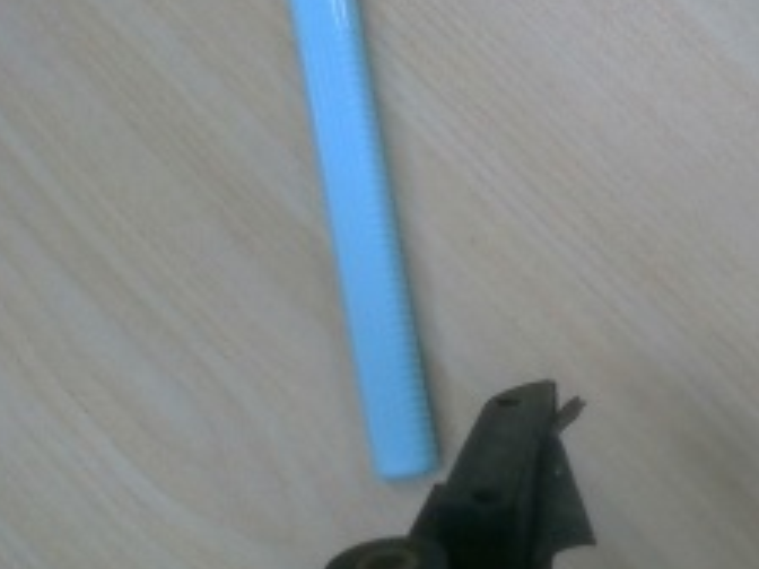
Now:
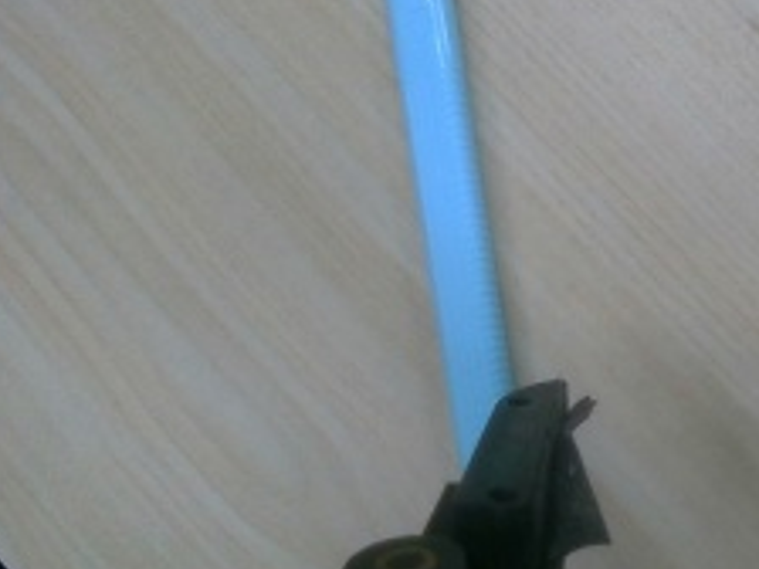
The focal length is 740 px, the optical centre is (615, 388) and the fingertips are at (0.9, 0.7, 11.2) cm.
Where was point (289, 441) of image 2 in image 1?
[199, 405]
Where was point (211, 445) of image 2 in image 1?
[121, 411]
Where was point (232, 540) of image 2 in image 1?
[144, 507]
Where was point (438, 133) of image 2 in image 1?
[335, 92]
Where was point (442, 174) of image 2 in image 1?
[339, 132]
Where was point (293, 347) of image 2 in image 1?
[201, 310]
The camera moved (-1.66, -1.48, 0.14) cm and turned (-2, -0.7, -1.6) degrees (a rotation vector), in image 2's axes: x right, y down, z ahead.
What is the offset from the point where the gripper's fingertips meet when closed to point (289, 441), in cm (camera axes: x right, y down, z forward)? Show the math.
In image 1: (199, 405)
Lens distortion: small
Corrected for the turn = (199, 405) rotated by (2, 0.7, 1.6) degrees = (211, 368)
Shift in x = 211 − 289 = -78 px
Pixels from centre = 211 − 615 = -404 px
Depth = (focal length × move right − pixels from centre × move ahead) / shift = (740 × (-1.66) − (-404) × 0.14) / (-78) = (-1228.4 − (-56.56)) / (-78) = -1171.84 / (-78) = 15.0 cm
Right of the camera = (x − centre x) × depth / focal length = (289 − 615) × 15.0 / 740 = -6.6 cm
Down from the camera = (y − centre y) × depth / focal length = (441 − 388) × 15.0 / 740 = 1.1 cm
From the fingertips = (right, down, depth) − fingertips = (-6.6, 1.1, 15.0) − (0.9, 0.7, 11.2) = (-7.5, 0.4, 3.8) cm
Would the fingertips close on that exact spot? no
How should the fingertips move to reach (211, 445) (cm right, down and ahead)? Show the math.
In image 1: (121, 411)
Lens distortion: small
Corrected for the turn = (121, 411) rotated by (2, 0.7, 1.6) degrees = (134, 372)
Shift in x = 134 − 211 = -77 px
Pixels from centre = 134 − 615 = -481 px
Depth = (focal length × move right − pixels from centre × move ahead) / shift = (740 × (-1.66) − (-481) × 0.14) / (-77) = (-1228.4 − (-67.34)) / (-77) = -1161.06 / (-77) = 15.1 cm
Right of the camera = (x − centre x) × depth / focal length = (211 − 615) × 15.1 / 740 = -8.2 cm
Down from the camera = (y − centre y) × depth / focal length = (445 − 388) × 15.1 / 740 = 1.2 cm
From the fingertips = (right, down, depth) − fingertips = (-8.2, 1.2, 15.1) − (0.9, 0.7, 11.2) = (-9.1, 0.5, 3.9) cm
Would the fingertips close on that exact spot? no
